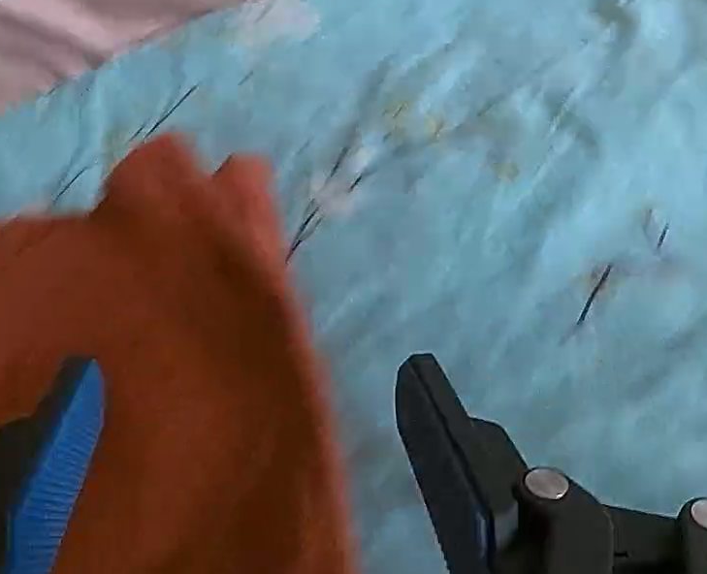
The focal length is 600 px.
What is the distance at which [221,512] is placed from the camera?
0.573 feet

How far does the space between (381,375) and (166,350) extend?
0.08 m

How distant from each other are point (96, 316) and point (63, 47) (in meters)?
0.23

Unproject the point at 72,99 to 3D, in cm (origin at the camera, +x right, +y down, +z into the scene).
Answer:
(-18.7, -12.5, 35.6)

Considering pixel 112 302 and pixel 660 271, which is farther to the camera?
pixel 112 302

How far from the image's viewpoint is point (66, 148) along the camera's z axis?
0.34 m

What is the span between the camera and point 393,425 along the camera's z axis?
19.6 cm

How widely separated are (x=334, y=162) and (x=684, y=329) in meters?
0.16

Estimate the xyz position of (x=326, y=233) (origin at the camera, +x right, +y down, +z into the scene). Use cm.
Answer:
(-1.1, -2.2, 24.1)

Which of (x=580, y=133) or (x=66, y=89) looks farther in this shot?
(x=66, y=89)

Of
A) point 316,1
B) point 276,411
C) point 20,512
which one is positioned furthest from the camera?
point 316,1

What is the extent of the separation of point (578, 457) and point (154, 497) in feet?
0.44

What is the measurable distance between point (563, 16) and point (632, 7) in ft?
0.12

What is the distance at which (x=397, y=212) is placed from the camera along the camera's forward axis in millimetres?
234

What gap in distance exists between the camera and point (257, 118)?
0.983 feet

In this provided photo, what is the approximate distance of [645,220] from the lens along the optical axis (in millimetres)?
198

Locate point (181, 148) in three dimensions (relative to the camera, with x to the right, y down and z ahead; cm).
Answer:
(-6.8, -5.5, 22.7)

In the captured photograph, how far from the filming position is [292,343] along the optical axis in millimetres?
192

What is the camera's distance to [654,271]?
0.19 metres

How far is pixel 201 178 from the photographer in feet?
0.74

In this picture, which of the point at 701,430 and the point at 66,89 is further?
the point at 66,89

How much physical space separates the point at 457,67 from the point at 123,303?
0.619ft

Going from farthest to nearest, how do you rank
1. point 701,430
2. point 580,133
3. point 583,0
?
point 583,0 → point 580,133 → point 701,430
